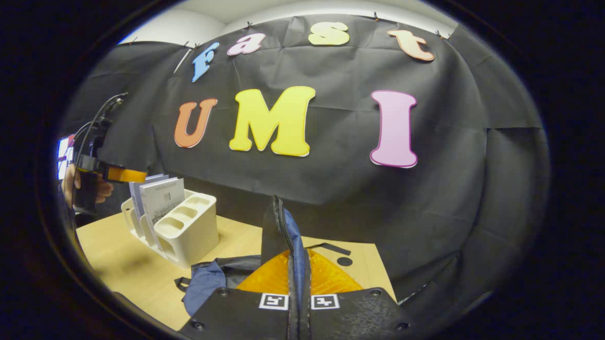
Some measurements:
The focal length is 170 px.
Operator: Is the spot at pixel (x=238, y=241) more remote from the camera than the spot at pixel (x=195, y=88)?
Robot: No.
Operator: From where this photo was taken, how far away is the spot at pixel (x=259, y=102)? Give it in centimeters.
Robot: 62.6
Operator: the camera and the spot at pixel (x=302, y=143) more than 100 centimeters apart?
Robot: No.
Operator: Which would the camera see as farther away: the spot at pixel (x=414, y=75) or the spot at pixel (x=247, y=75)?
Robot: spot at pixel (x=247, y=75)
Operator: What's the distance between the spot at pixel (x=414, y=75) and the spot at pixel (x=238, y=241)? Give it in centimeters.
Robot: 102.9
